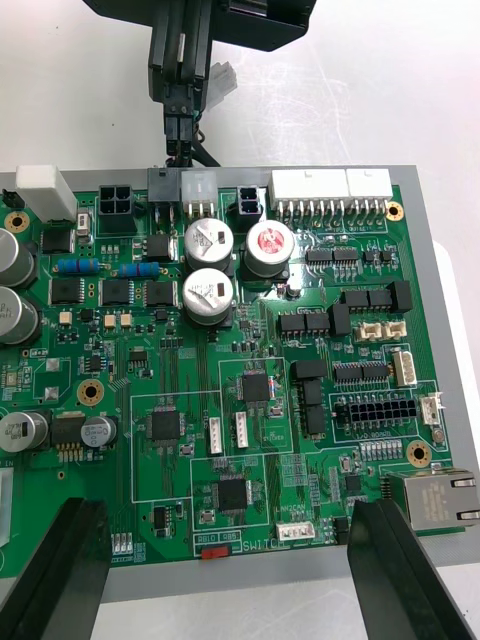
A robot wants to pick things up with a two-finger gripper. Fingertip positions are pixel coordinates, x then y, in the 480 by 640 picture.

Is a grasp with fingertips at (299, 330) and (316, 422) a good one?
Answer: No

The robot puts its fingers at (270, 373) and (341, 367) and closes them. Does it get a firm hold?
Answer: Yes

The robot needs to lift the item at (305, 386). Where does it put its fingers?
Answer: [[262, 382], [351, 368]]

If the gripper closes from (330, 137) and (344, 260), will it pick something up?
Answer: Yes

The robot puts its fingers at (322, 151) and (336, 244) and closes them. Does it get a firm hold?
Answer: Yes

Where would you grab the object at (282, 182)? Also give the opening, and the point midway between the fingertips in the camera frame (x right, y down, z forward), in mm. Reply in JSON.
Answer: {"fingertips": [[320, 154], [333, 240]], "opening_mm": 41, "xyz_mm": [39, -52, 165]}

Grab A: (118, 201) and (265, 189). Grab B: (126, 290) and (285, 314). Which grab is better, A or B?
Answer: B

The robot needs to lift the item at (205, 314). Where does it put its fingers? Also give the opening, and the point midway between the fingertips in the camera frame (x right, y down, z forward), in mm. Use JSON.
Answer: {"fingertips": [[164, 223], [249, 340]], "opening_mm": 57, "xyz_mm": [-11, -16, 150]}

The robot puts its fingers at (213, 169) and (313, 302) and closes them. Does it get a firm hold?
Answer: Yes

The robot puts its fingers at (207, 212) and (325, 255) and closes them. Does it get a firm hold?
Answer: No

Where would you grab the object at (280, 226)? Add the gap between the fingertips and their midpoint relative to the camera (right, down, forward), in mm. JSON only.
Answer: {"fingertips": [[233, 174], [281, 303]], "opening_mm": 58, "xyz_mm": [9, -34, 156]}

